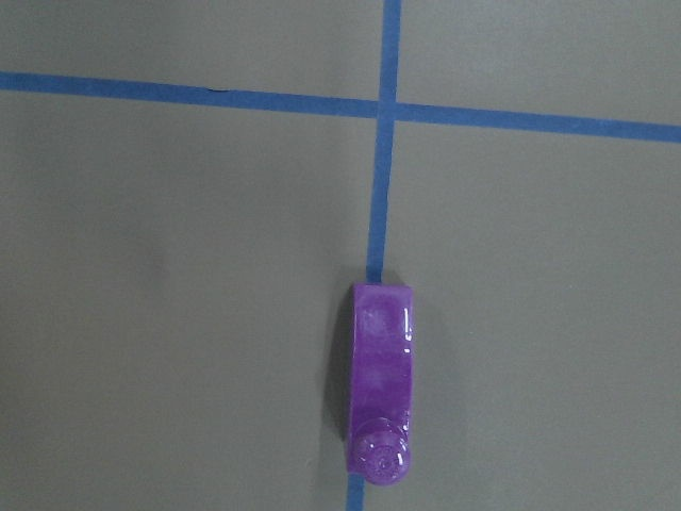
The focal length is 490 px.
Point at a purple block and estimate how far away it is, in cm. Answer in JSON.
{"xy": [381, 346], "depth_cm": 25.5}
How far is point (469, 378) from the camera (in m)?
0.289
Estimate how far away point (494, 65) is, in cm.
28.4
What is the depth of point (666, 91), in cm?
28.7
